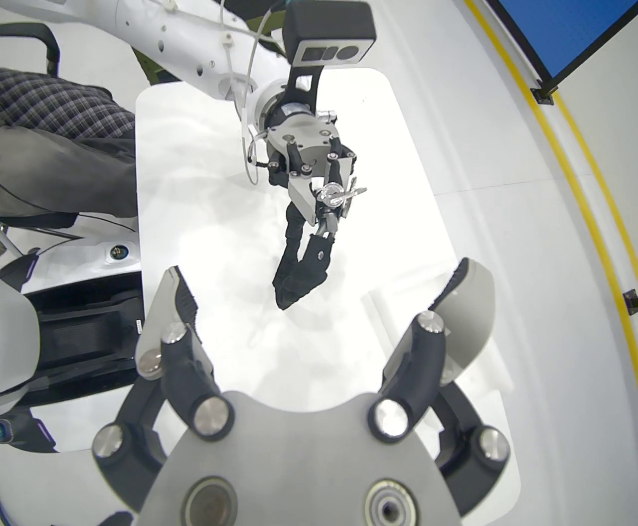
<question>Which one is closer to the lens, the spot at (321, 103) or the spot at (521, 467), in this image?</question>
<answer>Going with the spot at (321, 103).</answer>
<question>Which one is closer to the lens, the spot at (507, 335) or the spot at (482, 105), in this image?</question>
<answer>Going with the spot at (507, 335).</answer>
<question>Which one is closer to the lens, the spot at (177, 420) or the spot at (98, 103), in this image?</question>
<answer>Going with the spot at (177, 420).</answer>
